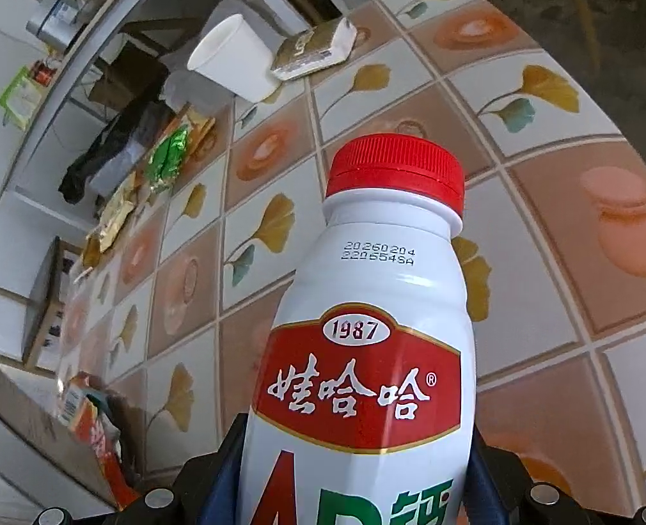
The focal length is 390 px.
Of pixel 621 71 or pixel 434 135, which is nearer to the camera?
pixel 434 135

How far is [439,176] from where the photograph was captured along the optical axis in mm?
99

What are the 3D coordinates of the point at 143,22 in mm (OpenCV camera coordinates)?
(-847, -1155, 1460)

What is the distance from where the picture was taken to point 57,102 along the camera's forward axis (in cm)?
81.0

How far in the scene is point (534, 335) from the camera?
0.13 meters

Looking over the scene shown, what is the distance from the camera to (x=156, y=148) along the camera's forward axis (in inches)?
18.08

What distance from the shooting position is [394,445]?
0.07 m

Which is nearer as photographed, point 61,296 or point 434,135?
point 434,135

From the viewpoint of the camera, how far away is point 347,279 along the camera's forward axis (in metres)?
0.09

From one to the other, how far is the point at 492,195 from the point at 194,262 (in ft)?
0.76

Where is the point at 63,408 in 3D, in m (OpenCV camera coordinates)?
(-0.271, 0.135, 0.320)

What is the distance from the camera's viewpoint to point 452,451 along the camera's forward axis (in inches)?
3.12

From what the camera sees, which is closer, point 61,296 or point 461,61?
point 461,61

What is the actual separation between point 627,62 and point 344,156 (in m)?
0.97

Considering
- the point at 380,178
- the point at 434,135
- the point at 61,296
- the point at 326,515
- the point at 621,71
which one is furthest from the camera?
the point at 61,296

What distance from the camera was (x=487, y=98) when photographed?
20.2 cm

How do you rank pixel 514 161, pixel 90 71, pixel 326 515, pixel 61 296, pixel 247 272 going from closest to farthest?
pixel 326 515, pixel 514 161, pixel 247 272, pixel 61 296, pixel 90 71

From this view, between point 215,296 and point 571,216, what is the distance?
0.739ft

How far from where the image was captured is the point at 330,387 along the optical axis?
7.9 centimetres

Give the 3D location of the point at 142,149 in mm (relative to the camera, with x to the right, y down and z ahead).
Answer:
(-599, -393, 1181)

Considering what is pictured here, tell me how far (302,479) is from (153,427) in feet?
0.76

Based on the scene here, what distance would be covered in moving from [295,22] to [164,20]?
119.6 centimetres
